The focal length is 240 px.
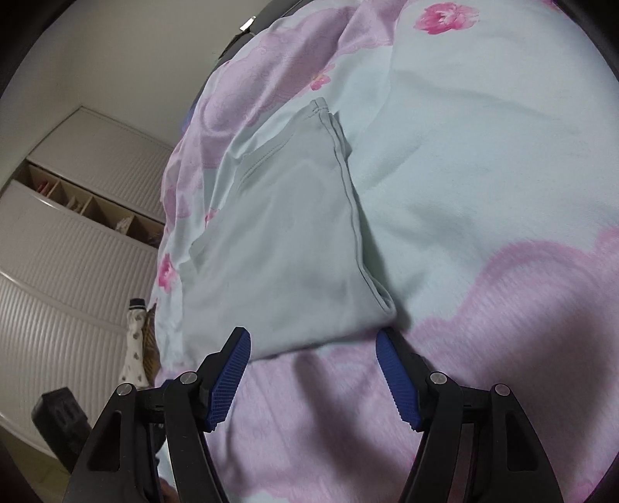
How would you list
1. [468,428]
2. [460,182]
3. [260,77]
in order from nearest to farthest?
[468,428] < [460,182] < [260,77]

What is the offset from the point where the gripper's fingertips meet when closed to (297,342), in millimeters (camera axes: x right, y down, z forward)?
(-11, 9, 11)

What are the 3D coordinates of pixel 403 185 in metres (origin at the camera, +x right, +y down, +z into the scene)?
(0.045, -0.041, 0.109)

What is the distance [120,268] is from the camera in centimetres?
122.3

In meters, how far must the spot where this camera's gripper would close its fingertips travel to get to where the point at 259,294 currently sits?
0.06

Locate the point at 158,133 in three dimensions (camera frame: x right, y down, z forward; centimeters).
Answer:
(-156.7, -135.2, 175.9)

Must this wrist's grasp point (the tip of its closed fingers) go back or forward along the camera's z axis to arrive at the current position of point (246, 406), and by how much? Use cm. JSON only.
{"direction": "forward", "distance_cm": 3.1}

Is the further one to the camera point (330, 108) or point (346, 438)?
point (330, 108)

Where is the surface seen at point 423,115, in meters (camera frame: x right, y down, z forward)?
(0.060, -0.082, 0.101)

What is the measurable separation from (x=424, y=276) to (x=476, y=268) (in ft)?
0.08

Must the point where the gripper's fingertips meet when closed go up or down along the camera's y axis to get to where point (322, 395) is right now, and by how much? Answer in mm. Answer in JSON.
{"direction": "down", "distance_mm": 35}

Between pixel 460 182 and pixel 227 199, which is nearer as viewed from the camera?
pixel 460 182

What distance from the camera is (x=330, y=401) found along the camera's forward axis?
4.49 inches

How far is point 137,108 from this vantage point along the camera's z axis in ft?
4.74

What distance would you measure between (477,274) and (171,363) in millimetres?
468

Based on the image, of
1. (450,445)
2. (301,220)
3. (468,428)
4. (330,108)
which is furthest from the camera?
(330,108)

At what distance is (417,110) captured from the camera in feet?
0.34

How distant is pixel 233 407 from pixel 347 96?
0.29 metres

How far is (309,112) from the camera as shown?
167mm

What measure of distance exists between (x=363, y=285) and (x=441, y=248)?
0.129 ft

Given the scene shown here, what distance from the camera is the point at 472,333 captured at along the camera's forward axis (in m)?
0.08

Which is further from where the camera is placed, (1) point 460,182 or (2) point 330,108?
(2) point 330,108

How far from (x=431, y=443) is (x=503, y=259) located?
0.229ft

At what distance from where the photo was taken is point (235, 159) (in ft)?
0.88

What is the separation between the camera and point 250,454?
0.456ft

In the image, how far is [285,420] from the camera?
5.08 inches

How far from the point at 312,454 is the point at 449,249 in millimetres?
131
